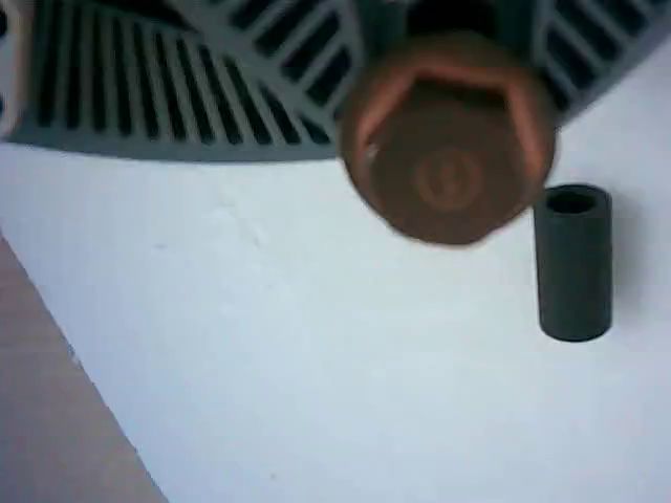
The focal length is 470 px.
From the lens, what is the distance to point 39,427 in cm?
17.8

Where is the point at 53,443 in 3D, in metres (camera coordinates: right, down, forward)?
(-0.105, 0.072, 0.177)

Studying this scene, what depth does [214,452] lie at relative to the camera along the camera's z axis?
0.644 ft

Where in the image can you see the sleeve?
(572, 262)

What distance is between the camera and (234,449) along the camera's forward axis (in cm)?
20.0

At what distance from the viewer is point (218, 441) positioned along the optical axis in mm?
199

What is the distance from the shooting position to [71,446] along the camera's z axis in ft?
0.589

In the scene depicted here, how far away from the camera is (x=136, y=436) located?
19.0cm

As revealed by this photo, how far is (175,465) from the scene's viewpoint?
189mm

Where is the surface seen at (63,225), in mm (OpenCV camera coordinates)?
(-122, -11, 214)

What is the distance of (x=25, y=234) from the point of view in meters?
0.208
